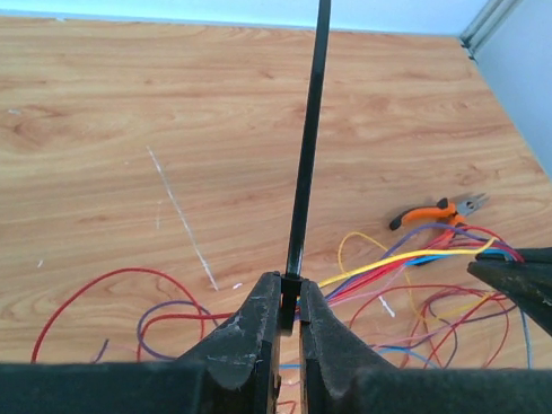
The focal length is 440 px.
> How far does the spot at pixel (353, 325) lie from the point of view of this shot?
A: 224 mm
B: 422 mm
B: 422 mm
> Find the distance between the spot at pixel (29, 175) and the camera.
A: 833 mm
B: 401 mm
B: 401 mm
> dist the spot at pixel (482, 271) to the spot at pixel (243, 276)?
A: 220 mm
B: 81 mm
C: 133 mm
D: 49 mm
A: 220 mm
